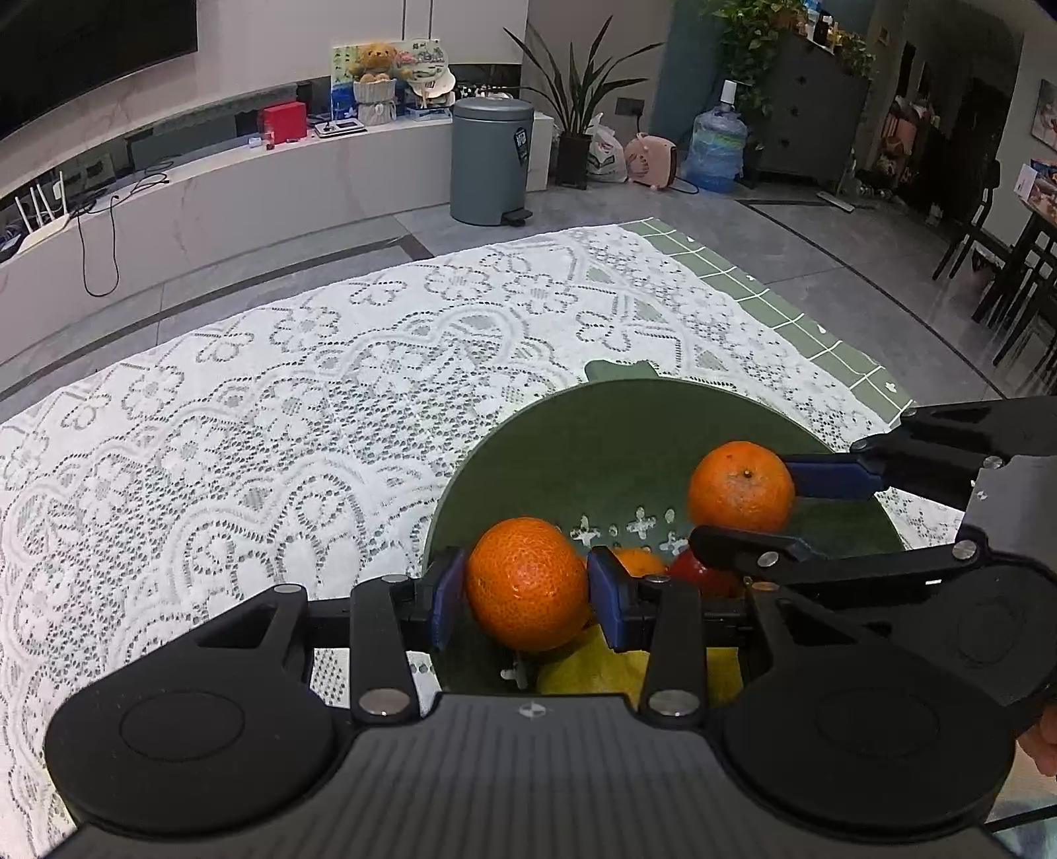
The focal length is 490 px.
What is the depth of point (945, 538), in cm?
27.2
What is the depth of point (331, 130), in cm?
126.8
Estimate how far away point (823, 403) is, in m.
0.36
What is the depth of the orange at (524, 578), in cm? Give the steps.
Physical size ≈ 4.2 cm
Endpoints: (513, 519), (539, 651)
Apparent size = sqrt((539 - 513)^2 + (651 - 519)^2) = 135 px
Distance from the camera = focal length * physical size / apparent size = 490 * 4.2 / 135 = 15.2 cm
